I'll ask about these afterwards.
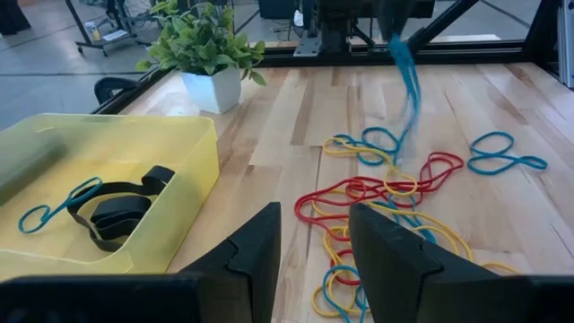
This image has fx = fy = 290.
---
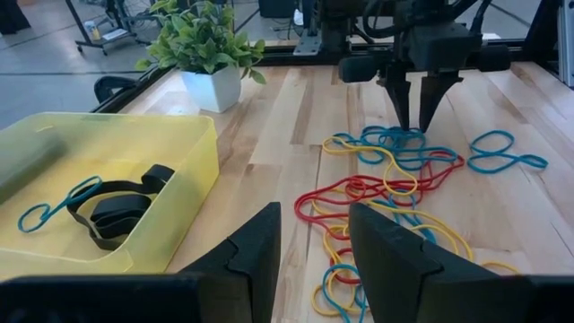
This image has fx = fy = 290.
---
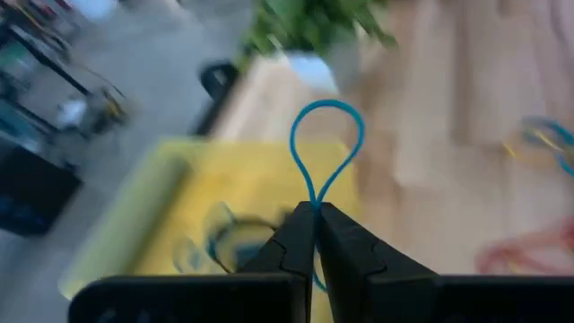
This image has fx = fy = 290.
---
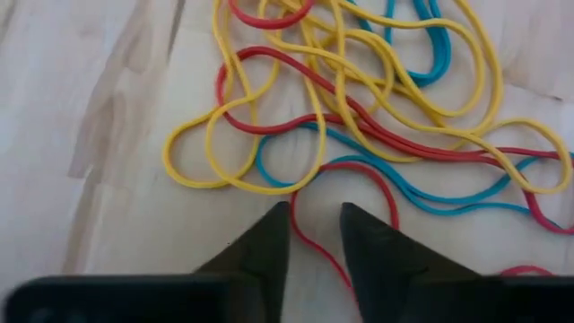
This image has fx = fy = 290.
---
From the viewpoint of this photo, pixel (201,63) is 4.2 inches away.
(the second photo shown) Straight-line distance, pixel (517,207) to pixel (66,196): 18.6 inches.
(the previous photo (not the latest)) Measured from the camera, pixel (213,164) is 14.0 inches away.
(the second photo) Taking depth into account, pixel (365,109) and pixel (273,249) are 15.1 inches apart.
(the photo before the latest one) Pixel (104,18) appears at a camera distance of 168.4 inches.
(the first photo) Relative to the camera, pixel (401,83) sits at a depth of 19.3 inches.
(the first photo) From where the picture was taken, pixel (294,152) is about 14.4 inches away.
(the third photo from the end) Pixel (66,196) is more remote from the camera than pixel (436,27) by 1.9 inches.
